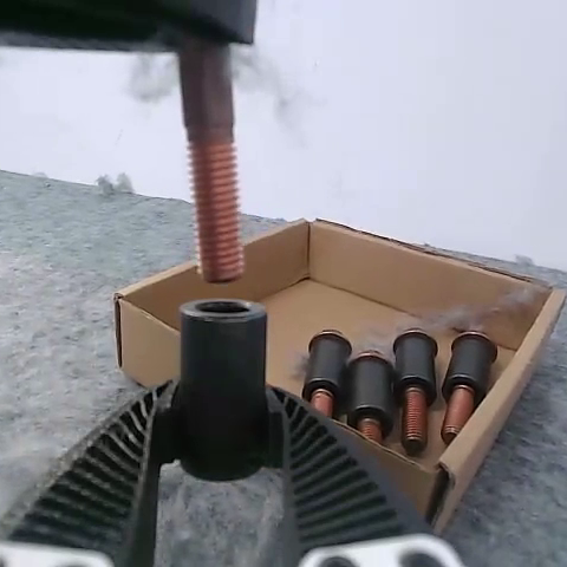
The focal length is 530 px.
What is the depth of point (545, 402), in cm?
24.8
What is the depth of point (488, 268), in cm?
27.9
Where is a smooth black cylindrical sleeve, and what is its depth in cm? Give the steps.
Position in the image: (221, 367)
Endpoints: (220, 300), (220, 480)
Size in the image = 480 - 300 = 180 px
Real size ≈ 3.8 cm
Distance from the camera = focal length · real size / size in the image = 530 · 3.8 / 180 = 11.2 cm
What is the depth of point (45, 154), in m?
0.55
